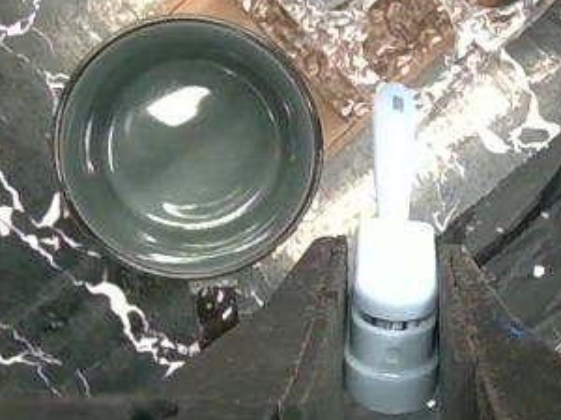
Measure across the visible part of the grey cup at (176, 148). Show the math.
Physical size ≈ 8.9 cm
Edge pixels: (53, 148), (322, 148)
Size in the image = 322 - 53 = 269 px
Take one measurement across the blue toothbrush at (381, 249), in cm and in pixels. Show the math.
Physical size ≈ 1.4 cm
Edge pixels: (350, 249), (436, 249)
Size in the image = 436 - 350 = 86 px
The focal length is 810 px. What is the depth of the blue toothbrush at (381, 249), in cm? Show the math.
Distance = focal length · physical size / size in the image = 810 · 1.4 / 86 = 13.2 cm
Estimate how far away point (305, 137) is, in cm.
28.9
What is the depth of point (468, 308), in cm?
10.8
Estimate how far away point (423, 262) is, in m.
0.13
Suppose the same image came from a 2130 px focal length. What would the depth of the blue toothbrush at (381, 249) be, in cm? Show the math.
Distance = focal length · physical size / size in the image = 2130 · 1.4 / 86 = 34.7 cm
